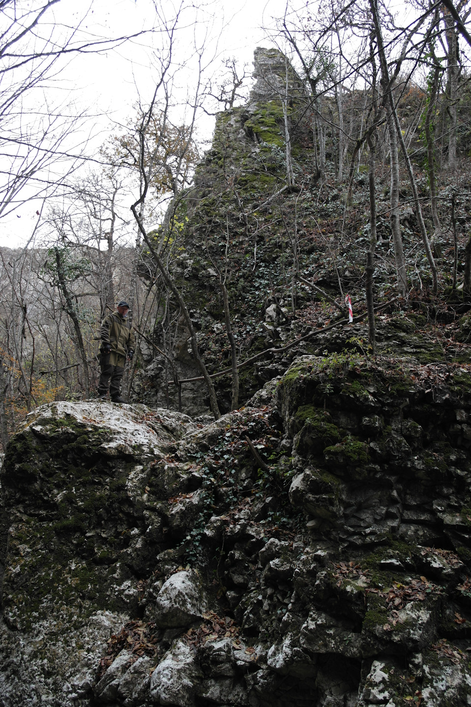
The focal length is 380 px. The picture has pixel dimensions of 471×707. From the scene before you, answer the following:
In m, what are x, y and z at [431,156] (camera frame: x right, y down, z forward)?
(3.58, -3.59, 6.88)

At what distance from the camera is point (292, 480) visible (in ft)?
12.9

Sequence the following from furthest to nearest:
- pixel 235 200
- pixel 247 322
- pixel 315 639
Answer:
pixel 235 200 → pixel 247 322 → pixel 315 639

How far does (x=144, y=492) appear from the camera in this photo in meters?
4.75

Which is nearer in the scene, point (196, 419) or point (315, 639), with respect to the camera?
point (315, 639)

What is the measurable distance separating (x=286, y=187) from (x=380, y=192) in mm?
2697

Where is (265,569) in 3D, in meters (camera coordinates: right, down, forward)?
(0.29, 2.08, 3.63)

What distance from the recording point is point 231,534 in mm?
4145

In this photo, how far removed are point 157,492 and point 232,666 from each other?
2028 millimetres

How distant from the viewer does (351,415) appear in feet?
12.8

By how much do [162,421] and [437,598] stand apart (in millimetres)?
4609

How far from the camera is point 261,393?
596 cm

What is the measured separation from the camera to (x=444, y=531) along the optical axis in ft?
10.7

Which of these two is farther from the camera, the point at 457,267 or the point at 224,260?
the point at 224,260

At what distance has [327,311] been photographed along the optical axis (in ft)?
23.9

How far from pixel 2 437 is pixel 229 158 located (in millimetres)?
11497

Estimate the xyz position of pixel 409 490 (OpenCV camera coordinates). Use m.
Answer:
(1.67, 1.32, 3.61)

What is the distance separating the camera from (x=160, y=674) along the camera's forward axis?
3219mm

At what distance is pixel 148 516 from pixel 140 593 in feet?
2.58

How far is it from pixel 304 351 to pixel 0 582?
503cm

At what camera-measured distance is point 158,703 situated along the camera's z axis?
315 centimetres

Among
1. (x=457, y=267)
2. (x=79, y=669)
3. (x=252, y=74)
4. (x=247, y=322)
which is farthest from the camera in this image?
(x=252, y=74)

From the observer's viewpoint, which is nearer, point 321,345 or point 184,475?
point 184,475
